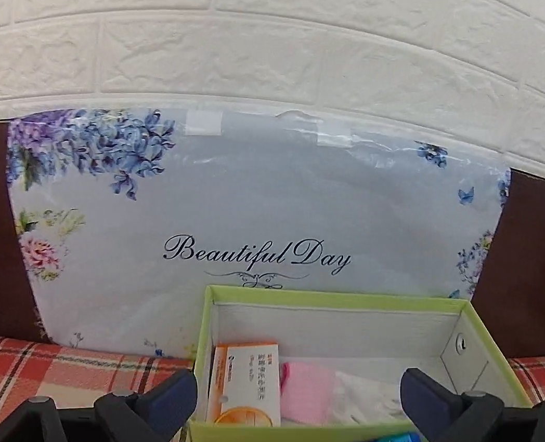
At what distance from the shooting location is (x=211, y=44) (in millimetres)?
300

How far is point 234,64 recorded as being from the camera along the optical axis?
30.7 centimetres

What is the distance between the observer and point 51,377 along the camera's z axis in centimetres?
33.3

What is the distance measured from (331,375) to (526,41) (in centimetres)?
40.0

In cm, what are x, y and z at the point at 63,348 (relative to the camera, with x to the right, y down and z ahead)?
(-24.2, 13.5, 37.8)

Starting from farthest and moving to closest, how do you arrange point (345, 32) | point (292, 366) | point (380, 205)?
point (292, 366) → point (380, 205) → point (345, 32)

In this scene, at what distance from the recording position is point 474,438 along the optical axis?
68 millimetres

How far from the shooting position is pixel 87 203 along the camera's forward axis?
0.320 meters

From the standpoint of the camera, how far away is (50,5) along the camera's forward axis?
268 millimetres

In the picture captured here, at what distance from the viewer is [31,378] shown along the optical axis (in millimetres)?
326

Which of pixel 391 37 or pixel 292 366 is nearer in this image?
pixel 391 37

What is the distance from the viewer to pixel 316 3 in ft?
0.945

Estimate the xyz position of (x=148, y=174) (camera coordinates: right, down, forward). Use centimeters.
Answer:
(-10.4, -4.1, 31.5)

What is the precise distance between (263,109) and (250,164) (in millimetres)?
50

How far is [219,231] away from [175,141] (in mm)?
89

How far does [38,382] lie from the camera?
324 mm

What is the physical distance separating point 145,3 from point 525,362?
0.591 m

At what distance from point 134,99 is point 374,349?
1.150 feet

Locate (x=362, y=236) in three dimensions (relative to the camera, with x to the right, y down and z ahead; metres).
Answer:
(0.083, 0.013, 0.349)

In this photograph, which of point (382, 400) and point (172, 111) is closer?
point (172, 111)

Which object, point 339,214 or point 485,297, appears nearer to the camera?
point 339,214

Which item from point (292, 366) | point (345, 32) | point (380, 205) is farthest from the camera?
point (292, 366)

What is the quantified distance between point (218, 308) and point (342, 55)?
262mm
